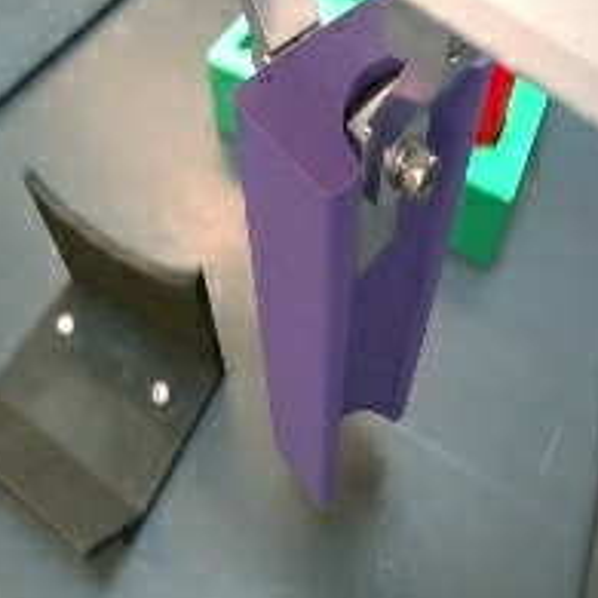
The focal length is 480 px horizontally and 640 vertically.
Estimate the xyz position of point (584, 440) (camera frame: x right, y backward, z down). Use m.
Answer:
(0.161, -0.264, 0.060)

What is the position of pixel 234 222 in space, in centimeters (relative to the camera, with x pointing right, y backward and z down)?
(-4.6, -34.9, -4.2)

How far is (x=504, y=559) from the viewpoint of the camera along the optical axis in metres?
0.238

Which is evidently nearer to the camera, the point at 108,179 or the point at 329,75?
the point at 329,75

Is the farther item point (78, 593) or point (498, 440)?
point (498, 440)

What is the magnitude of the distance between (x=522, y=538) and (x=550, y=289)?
0.130 metres

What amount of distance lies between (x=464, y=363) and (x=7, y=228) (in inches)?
12.90

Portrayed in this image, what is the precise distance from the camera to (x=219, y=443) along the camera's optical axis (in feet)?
0.893

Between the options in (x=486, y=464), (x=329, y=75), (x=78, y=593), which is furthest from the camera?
(x=486, y=464)

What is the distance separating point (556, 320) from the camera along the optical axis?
0.301m

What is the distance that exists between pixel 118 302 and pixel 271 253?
18.5cm

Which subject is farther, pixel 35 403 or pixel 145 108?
pixel 145 108

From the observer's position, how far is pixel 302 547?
245mm

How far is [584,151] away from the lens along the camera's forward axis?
37.0 cm

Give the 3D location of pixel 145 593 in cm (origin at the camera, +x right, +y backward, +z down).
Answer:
(-7.6, -23.7, 11.0)

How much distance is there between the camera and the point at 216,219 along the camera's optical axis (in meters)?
0.350

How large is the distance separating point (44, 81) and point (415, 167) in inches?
16.78

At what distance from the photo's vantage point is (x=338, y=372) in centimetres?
16.2

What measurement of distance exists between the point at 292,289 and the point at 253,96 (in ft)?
0.147

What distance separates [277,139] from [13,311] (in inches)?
10.68

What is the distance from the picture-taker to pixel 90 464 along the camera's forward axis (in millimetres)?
262

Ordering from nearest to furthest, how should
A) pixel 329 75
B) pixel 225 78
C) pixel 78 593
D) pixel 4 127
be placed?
pixel 329 75 < pixel 78 593 < pixel 225 78 < pixel 4 127

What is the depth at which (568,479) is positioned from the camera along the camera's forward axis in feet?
0.834
